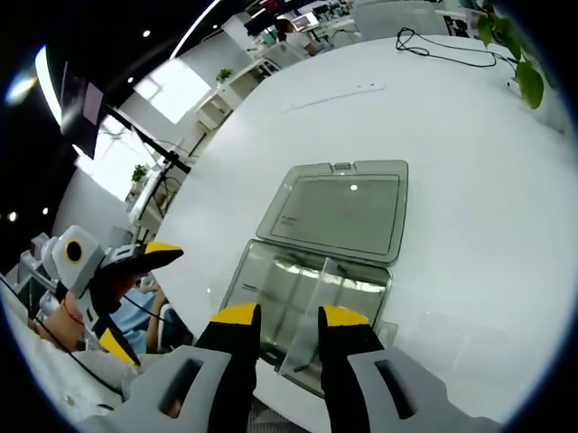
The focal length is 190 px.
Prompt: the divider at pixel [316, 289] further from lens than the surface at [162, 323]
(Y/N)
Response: N

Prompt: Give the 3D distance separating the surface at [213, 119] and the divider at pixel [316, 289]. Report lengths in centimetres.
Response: 498.3 cm

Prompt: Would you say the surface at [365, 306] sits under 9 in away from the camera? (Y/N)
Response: Y

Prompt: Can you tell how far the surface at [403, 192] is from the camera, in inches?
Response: 6.4 in

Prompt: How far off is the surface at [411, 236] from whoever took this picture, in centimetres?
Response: 16.7 cm

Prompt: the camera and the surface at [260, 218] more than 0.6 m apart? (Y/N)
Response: N

